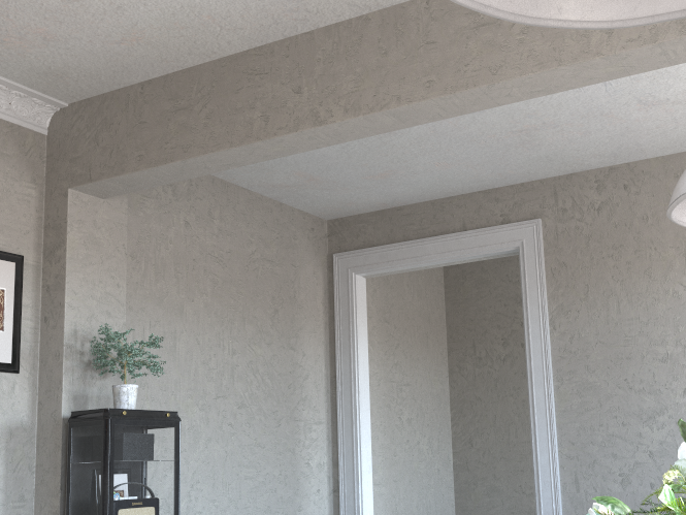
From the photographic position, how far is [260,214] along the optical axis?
7.44 meters

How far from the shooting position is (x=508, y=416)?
9463mm

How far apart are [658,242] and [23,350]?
4.38m

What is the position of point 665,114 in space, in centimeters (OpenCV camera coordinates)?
(213, -95, 591)

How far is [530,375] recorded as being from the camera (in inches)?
273

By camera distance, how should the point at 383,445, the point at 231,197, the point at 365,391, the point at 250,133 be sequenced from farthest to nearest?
the point at 383,445
the point at 365,391
the point at 231,197
the point at 250,133

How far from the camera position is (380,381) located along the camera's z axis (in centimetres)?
866

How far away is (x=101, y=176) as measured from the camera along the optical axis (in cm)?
541

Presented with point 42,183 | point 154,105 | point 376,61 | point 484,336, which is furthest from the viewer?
point 484,336

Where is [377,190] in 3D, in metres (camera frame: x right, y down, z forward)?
(0.28, -0.54, 7.44)

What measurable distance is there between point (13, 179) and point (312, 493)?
3.50 m

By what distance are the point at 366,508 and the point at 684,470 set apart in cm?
665

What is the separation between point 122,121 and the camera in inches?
213

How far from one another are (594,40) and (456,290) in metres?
6.29

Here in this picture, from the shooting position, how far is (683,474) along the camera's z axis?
119 centimetres

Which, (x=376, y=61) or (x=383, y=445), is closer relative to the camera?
(x=376, y=61)

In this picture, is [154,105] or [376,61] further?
[154,105]

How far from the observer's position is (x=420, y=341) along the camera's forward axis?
948cm

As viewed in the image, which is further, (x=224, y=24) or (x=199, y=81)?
(x=199, y=81)

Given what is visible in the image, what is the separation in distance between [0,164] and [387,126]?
2293mm

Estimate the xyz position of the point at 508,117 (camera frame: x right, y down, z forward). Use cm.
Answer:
(108, -92, 594)

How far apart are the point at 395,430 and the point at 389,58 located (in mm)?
5046

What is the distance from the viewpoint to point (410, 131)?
20.3ft
